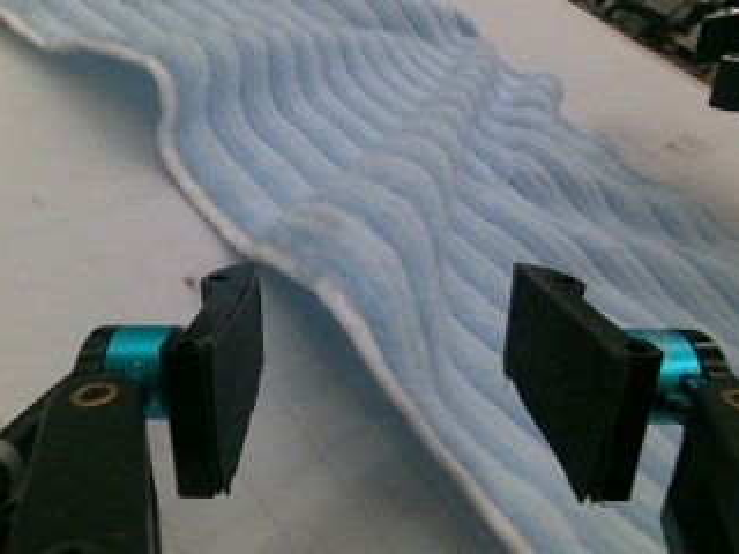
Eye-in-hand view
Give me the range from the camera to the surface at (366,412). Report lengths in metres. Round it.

0.14 metres

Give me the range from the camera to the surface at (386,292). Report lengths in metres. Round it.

0.14 metres

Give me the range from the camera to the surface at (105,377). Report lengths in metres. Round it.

0.07 metres

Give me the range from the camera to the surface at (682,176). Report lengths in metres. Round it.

0.32 metres

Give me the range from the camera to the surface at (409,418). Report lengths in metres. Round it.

0.14 metres

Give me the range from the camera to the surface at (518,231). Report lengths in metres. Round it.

0.22 metres

